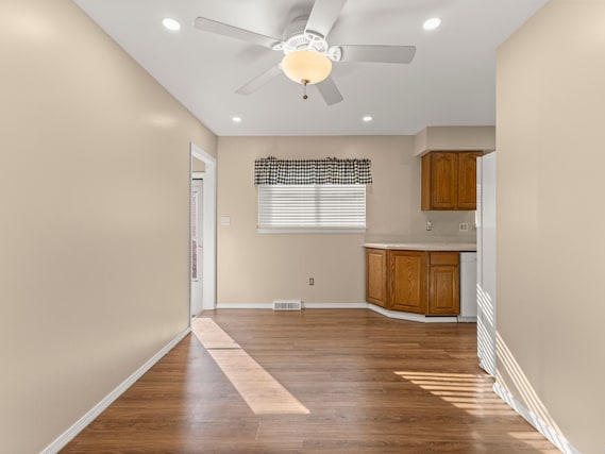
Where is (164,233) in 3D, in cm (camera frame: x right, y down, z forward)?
(-130, 6, 316)

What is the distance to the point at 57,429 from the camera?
184 cm

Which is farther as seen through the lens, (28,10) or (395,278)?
(395,278)

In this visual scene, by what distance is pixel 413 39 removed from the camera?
7.59 feet

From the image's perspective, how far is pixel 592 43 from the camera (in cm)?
159

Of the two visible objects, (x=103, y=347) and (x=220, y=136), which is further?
(x=220, y=136)

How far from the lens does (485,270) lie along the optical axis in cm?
282

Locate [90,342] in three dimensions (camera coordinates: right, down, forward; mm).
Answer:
(-1326, 727, 2106)

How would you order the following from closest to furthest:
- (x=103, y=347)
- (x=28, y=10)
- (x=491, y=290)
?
(x=28, y=10), (x=103, y=347), (x=491, y=290)

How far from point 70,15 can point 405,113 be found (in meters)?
3.21

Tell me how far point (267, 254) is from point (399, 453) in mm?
3395

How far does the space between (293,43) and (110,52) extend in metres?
1.32

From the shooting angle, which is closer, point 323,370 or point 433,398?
point 433,398

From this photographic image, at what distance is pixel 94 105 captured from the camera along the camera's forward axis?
215cm

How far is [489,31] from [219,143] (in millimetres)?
3679

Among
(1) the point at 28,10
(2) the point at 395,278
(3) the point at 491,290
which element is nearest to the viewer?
(1) the point at 28,10

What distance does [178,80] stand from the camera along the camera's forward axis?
2.97 m

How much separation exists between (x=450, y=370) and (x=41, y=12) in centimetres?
364

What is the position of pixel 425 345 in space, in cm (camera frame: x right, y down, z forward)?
(126, 121, 339)

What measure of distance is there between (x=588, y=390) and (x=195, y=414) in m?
2.21

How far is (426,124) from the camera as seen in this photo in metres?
4.37

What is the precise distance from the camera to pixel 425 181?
475 centimetres

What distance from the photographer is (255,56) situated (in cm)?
255
